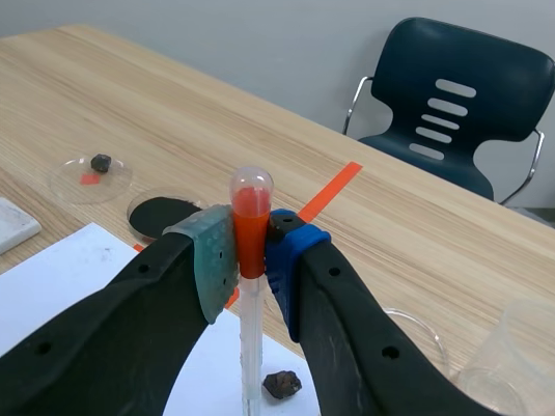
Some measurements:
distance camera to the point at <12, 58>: 0.70 metres
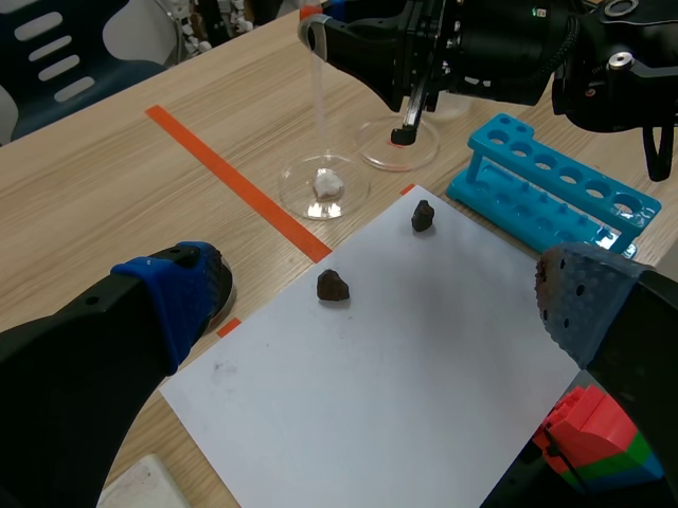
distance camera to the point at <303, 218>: 0.40 metres
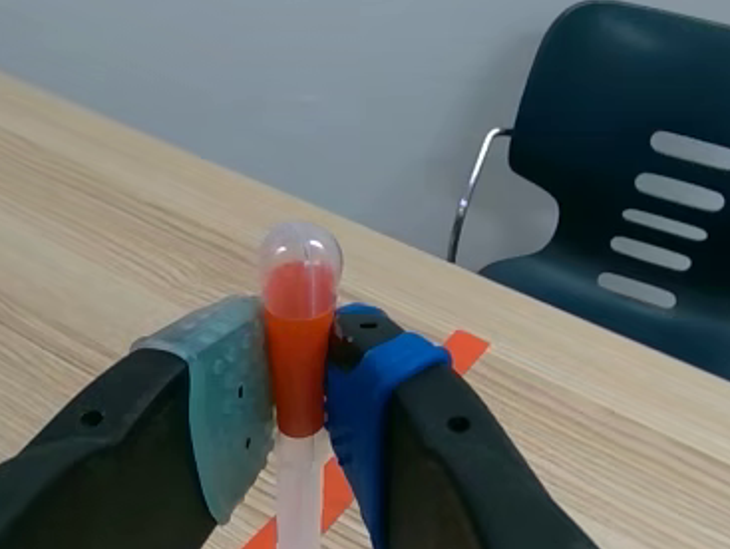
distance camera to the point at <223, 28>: 0.98 metres
